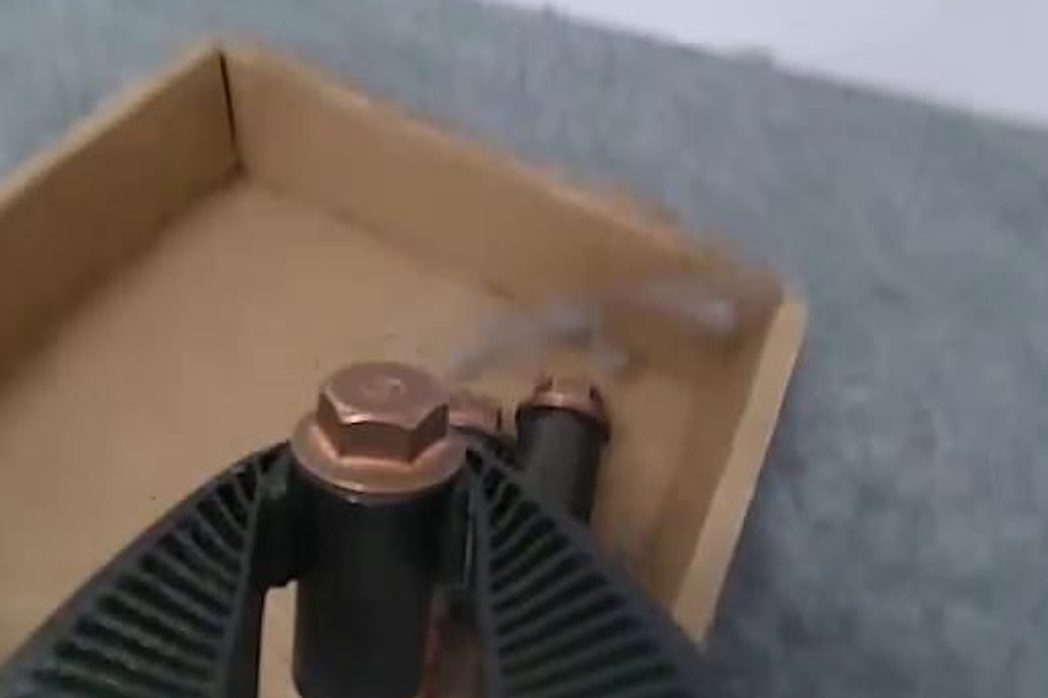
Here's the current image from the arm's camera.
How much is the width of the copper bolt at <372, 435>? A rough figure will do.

2 centimeters, roughly.

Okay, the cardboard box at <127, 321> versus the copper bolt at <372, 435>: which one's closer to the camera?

I'd say the copper bolt.

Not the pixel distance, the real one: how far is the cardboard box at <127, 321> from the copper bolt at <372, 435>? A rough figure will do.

I get 13 centimeters.

